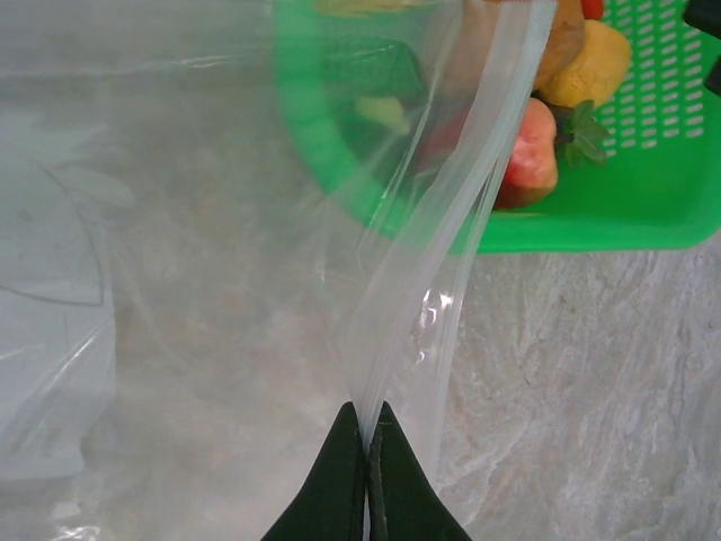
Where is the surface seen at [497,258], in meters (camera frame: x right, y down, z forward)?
(0.092, -0.009, 0.295)

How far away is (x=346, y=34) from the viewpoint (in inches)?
9.84

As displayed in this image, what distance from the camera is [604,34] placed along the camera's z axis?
257 mm

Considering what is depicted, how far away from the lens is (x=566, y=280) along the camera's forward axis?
0.320m

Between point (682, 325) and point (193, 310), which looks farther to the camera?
point (682, 325)

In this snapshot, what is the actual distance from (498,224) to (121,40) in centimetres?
19.5

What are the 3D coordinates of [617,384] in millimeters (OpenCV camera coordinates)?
(201, 87, 339)

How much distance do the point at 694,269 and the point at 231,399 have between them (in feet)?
1.307

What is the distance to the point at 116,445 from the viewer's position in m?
0.203

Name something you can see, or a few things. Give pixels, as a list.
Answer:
- zip-top bag (428, 225)

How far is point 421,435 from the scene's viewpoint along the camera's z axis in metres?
0.269

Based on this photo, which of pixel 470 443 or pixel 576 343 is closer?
pixel 470 443

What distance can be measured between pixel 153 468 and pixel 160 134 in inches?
6.33

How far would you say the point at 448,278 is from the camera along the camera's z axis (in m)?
0.276

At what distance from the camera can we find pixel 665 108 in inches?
10.47

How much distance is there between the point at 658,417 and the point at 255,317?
1.115ft

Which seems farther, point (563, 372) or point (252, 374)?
point (563, 372)

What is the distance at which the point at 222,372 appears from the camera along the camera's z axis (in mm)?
223
